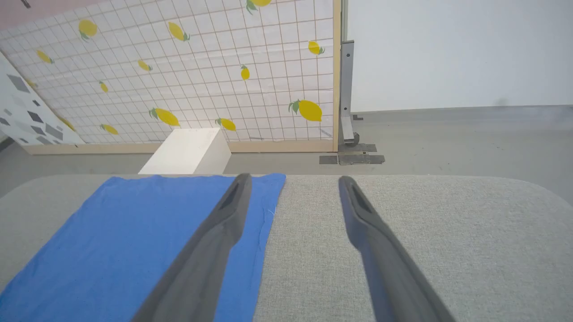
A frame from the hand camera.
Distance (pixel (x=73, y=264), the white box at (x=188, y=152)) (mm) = 562
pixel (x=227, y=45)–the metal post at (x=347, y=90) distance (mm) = 480
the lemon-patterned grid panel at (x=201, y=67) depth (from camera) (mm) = 736
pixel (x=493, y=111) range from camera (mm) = 885
